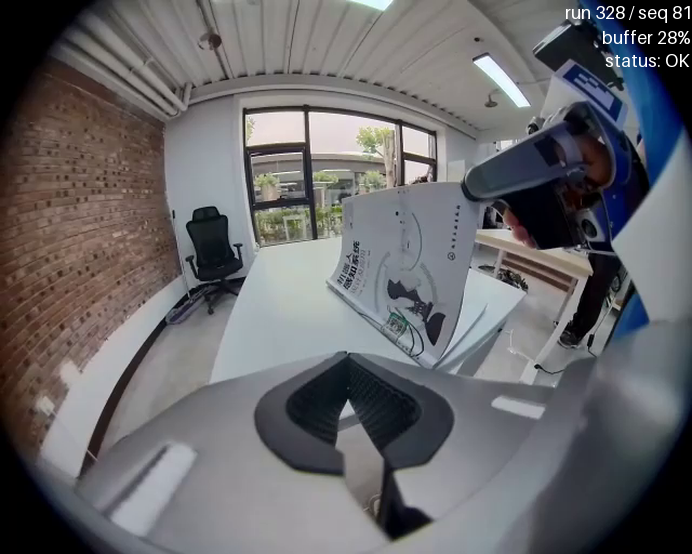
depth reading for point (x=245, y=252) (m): 2.09
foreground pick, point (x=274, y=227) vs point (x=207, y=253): point (x=207, y=253)
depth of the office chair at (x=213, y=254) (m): 1.68
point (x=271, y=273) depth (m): 0.44
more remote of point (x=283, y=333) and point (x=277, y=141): point (x=277, y=141)
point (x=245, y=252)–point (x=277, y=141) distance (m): 1.73
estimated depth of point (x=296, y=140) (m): 2.00
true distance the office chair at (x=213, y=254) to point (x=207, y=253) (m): 0.08
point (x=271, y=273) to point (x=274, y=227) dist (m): 2.30
